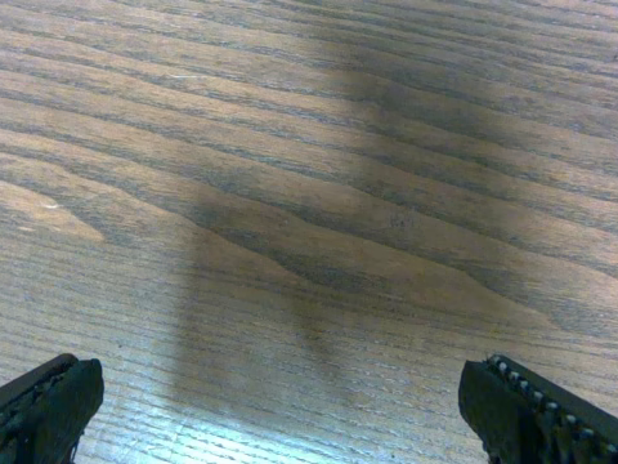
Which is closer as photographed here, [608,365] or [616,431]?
[616,431]

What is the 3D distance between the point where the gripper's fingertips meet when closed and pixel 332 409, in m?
0.056

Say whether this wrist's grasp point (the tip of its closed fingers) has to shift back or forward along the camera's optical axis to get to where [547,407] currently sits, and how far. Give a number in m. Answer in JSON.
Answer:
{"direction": "back", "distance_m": 0.022}

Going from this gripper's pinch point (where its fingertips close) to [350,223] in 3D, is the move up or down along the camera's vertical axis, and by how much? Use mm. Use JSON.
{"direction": "up", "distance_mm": 37}

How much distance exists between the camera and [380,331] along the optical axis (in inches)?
5.75

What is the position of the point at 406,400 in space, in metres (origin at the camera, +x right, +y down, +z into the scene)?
(0.032, 0.057, 0.143)

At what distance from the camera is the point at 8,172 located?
0.155 meters

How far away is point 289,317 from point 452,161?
0.267 ft

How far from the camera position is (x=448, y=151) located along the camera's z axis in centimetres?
15.6

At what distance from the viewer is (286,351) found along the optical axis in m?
0.145

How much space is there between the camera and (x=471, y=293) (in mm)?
148

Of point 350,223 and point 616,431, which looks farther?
point 350,223

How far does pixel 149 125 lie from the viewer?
0.158 metres

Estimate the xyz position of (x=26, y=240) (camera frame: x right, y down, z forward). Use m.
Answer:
(-0.107, 0.003, 0.151)

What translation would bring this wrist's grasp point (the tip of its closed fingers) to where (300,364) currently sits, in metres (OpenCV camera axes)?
(0.004, 0.012, 0.049)

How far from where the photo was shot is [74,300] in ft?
0.484

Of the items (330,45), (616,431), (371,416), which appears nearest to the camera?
(616,431)

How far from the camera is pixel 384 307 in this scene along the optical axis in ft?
0.483

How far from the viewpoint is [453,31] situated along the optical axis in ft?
0.535

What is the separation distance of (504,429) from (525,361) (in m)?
0.073

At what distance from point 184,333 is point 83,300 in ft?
0.131

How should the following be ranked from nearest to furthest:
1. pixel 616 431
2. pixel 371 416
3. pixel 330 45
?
pixel 616 431, pixel 371 416, pixel 330 45

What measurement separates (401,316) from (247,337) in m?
0.054

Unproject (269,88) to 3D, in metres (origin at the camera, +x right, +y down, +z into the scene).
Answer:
(-0.015, -0.055, 0.160)

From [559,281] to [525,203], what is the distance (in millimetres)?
29
